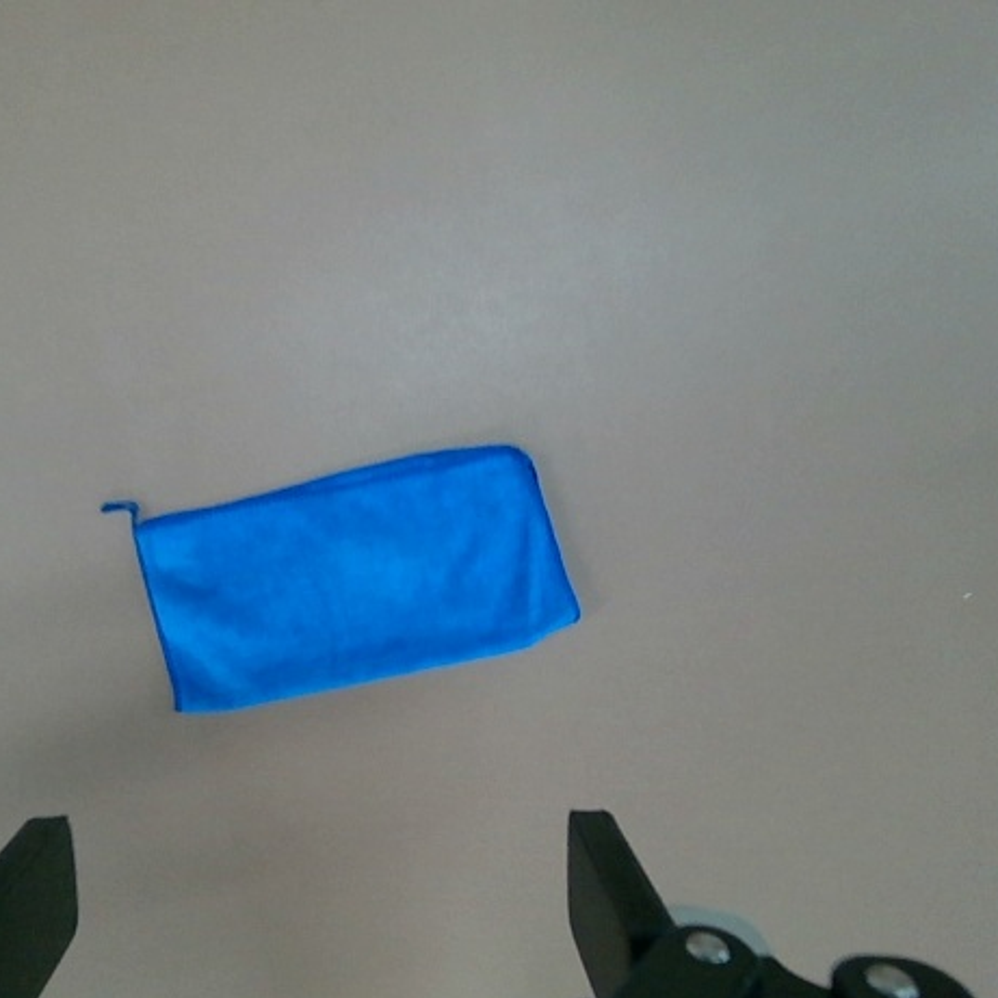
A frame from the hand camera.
(1) lateral offset of the blue cloth located at (x=408, y=563) from the gripper fingers?
A) left 3.7 cm
B) right 3.7 cm
Solution: B) right 3.7 cm
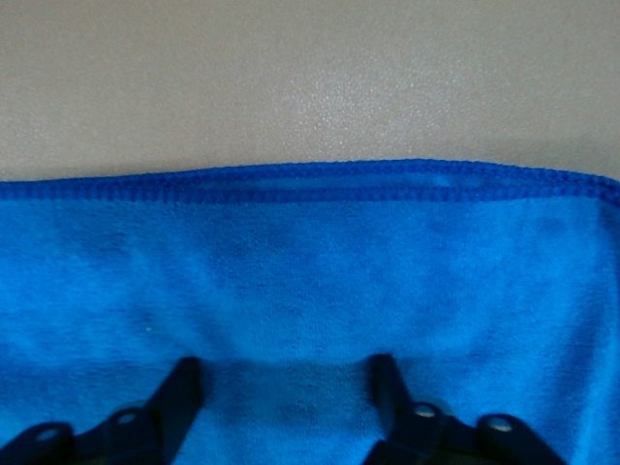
(2) lateral offset of the blue cloth located at (x=470, y=270) from the gripper fingers?
A) right 6.8 cm
B) left 6.8 cm
Solution: A) right 6.8 cm
